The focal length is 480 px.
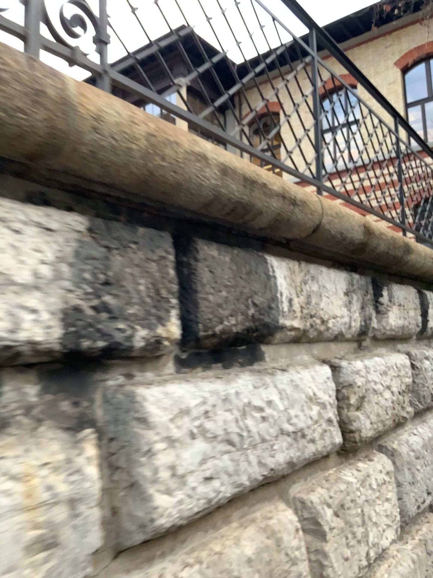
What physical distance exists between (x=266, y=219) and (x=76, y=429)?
92 cm

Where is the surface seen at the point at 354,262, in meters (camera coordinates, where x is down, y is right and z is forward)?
(-0.10, 0.70, 2.44)

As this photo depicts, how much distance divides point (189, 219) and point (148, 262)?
300 mm

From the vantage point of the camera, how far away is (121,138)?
1.04 meters

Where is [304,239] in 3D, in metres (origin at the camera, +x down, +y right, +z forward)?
(-0.17, 0.35, 1.91)

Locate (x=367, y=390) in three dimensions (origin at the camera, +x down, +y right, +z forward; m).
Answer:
(0.48, 0.68, 2.16)

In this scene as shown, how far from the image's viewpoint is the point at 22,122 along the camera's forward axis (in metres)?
0.87

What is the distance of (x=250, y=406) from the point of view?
1453 mm

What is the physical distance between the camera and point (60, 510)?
36.5 inches

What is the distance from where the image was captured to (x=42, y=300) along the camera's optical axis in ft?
3.18

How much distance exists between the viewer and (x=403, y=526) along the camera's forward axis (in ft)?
7.52

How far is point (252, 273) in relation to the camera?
1.63m

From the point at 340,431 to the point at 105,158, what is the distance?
1527 mm

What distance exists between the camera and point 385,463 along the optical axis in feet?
7.19

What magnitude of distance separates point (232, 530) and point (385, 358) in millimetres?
1409

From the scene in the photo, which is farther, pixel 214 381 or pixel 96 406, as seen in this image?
pixel 214 381

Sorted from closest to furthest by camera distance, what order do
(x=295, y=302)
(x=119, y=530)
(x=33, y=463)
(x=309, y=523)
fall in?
(x=33, y=463) → (x=119, y=530) → (x=309, y=523) → (x=295, y=302)

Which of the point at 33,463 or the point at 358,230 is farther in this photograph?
the point at 358,230

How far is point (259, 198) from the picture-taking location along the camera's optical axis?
1502 mm

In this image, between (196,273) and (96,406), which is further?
(196,273)

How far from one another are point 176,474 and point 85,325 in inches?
16.6

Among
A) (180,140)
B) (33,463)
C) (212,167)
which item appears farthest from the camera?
(212,167)

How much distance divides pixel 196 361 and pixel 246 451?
0.29 meters
